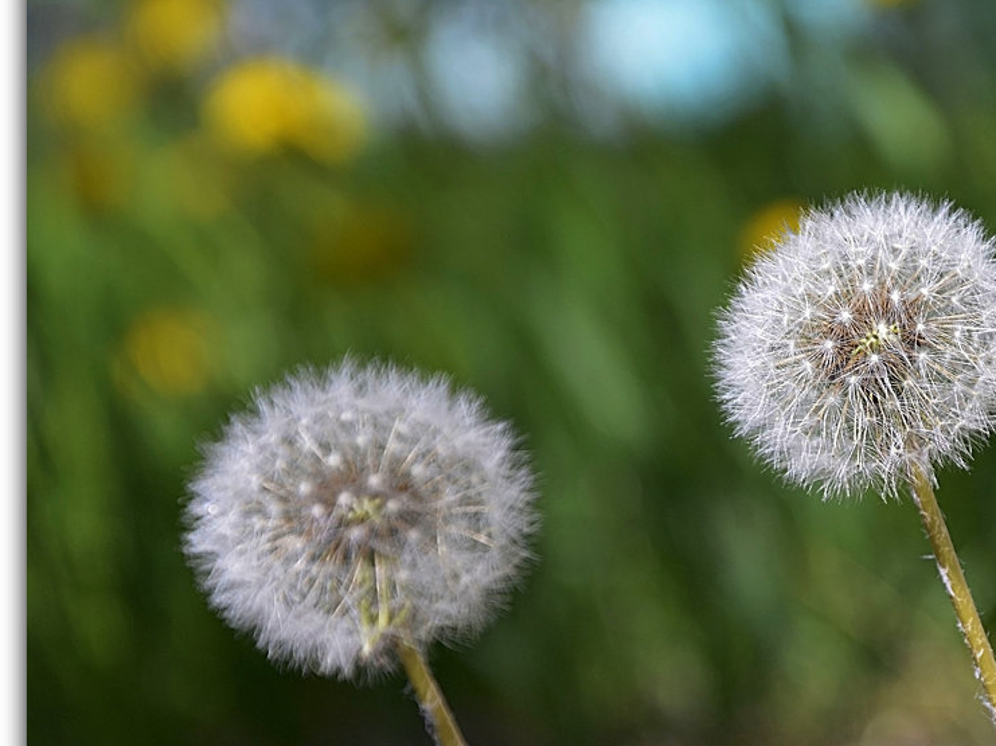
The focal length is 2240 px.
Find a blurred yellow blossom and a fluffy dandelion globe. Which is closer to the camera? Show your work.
Blurred yellow blossom: at (284, 112), depth ≈ 54.1 cm
Fluffy dandelion globe: at (360, 516), depth ≈ 30.1 cm
Depths: 30.1 < 54.1
Answer: fluffy dandelion globe
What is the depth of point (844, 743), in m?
0.56
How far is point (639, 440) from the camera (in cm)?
58.0
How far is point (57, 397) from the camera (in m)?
0.53
